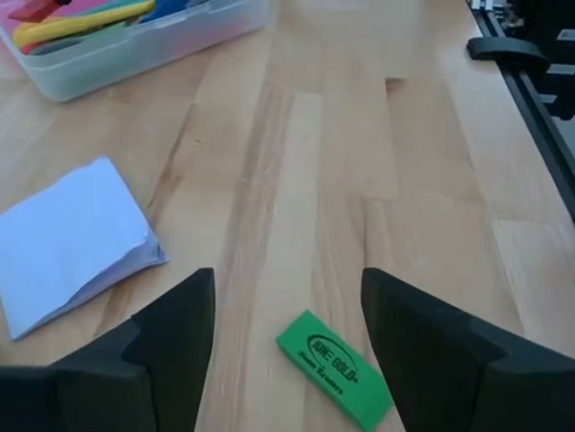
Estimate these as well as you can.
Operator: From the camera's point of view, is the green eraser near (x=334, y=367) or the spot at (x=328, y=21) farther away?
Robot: the spot at (x=328, y=21)
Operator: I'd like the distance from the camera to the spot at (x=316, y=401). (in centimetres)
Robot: The camera is 15.1cm from the spot at (x=316, y=401).
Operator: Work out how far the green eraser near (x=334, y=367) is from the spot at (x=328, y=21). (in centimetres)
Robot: Just about 32.7cm.
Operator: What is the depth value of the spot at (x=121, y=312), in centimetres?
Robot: The depth is 17.0cm.
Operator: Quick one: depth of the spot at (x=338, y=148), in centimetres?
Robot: Maybe 25.2cm.
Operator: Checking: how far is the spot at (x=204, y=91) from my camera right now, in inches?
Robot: About 11.3in.
